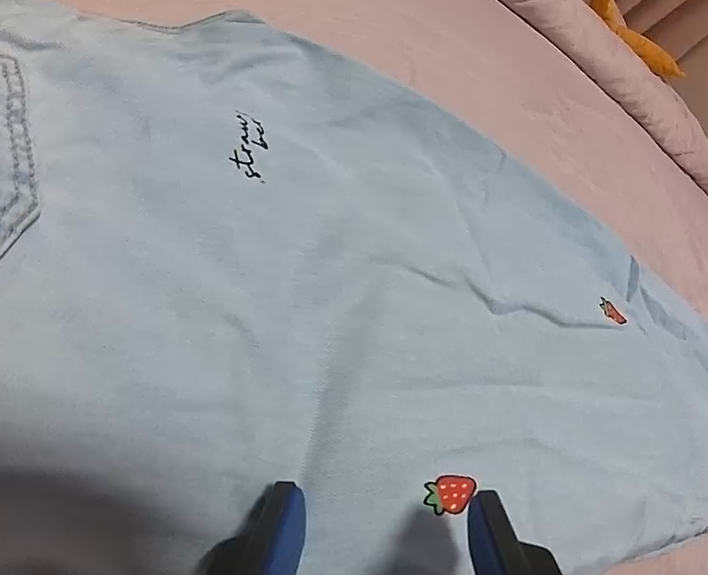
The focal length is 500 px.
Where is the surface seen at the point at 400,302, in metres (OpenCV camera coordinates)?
(0.014, 0.005, 0.152)

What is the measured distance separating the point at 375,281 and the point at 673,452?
0.189 m

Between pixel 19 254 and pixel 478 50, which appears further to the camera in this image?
pixel 478 50

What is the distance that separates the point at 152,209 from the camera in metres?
0.121

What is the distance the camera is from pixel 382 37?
0.897 ft

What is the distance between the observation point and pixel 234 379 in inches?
4.30

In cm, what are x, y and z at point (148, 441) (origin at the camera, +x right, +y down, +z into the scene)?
(-4.2, 2.9, 9.0)

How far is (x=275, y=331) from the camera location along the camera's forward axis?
0.400ft

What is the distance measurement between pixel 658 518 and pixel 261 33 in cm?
26.4

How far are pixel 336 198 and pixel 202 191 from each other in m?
0.046

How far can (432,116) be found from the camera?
0.701ft

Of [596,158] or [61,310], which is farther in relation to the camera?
[596,158]

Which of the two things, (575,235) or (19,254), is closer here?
(19,254)

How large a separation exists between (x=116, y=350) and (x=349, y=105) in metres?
0.138

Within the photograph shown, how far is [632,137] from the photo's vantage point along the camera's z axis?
0.574 metres

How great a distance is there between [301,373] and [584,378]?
0.430 ft

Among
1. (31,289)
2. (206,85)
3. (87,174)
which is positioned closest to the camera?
(31,289)

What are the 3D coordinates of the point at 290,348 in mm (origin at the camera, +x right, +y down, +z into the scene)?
(-16, 15, 122)

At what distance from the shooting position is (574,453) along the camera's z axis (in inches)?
6.33

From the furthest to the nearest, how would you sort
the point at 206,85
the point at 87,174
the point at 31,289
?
the point at 206,85, the point at 87,174, the point at 31,289

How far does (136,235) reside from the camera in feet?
0.375

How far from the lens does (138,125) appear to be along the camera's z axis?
0.135 meters

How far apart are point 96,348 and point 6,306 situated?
0.023 meters
